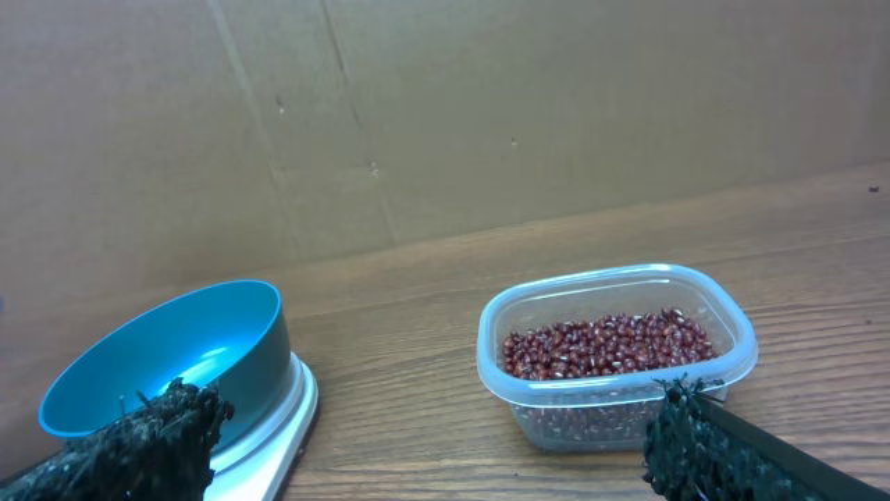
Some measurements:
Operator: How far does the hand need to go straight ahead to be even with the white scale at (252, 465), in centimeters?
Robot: 14.8 cm
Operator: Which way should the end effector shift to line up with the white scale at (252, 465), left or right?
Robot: left
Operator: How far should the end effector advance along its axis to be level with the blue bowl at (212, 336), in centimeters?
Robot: 26.5 cm
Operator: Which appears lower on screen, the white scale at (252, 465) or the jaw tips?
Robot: the white scale at (252, 465)
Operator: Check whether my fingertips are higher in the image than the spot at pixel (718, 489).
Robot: yes
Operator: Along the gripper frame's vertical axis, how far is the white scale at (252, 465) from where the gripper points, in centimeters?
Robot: down 19.6 cm
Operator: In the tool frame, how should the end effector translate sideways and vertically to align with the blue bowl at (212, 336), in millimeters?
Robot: left 210 mm; down 171 mm
